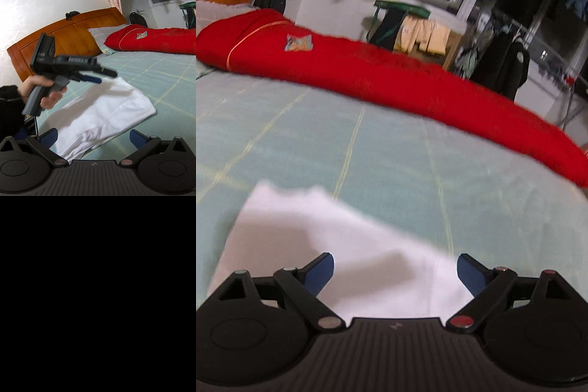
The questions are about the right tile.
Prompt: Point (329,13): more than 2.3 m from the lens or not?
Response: No

